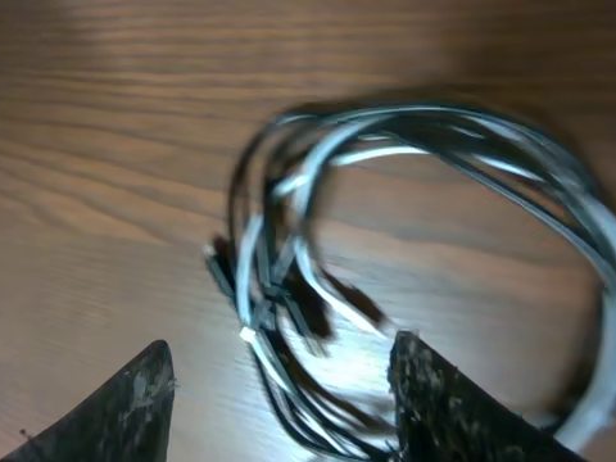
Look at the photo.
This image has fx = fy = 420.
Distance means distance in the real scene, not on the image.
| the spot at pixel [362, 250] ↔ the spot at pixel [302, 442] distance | 10.8 centimetres |
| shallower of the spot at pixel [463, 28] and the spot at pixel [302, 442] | the spot at pixel [463, 28] |
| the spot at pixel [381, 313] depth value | 19.4 centimetres |
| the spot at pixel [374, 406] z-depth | 20.3 centimetres |
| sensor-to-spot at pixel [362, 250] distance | 19.2 centimetres |
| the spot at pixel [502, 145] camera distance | 16.8 centimetres |
